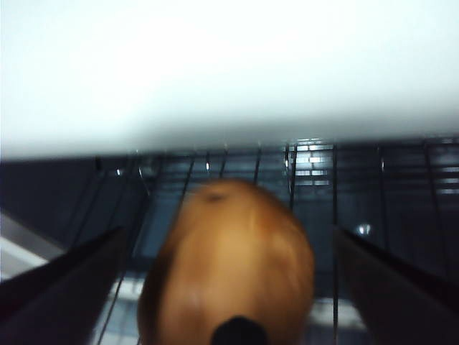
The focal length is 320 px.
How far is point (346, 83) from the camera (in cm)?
7.8
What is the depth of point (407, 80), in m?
0.075
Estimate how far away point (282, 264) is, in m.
0.087
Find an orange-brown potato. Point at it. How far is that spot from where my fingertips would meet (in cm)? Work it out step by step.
Where the fingertips would meet: pixel (234, 234), depth: about 13.4 cm
Orange-brown potato: pixel (237, 256), depth: about 8.5 cm
Forward = object depth - fingertip depth = 8.5 - 13.4 = -4.9 cm
Right of the fingertips: about 0.1 cm
Down from the fingertips: about -0.4 cm
Straight-line distance = sqrt(forward^2 + right^2 + down^2) = sqrt((-4.9)^2 + 0.1^2 + (-0.4)^2) = 4.9 cm
